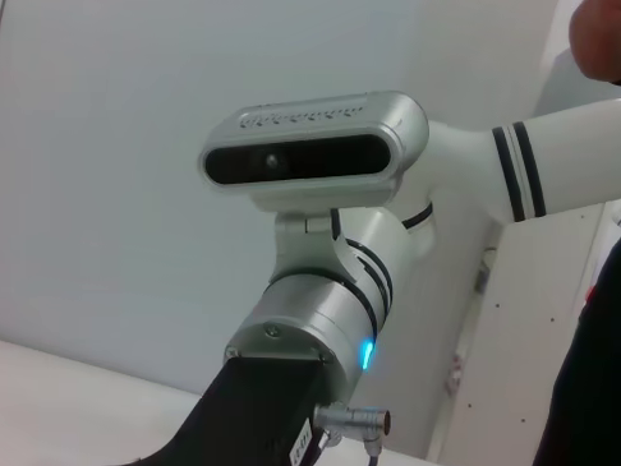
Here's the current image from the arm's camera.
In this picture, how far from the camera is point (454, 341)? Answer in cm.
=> 208.0 centimeters
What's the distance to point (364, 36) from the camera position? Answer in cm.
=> 72.4 centimeters
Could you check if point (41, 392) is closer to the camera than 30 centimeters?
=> no
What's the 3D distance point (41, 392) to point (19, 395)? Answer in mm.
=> 21 millimeters
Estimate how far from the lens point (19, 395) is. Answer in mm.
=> 650 millimeters
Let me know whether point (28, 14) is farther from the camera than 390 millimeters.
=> yes
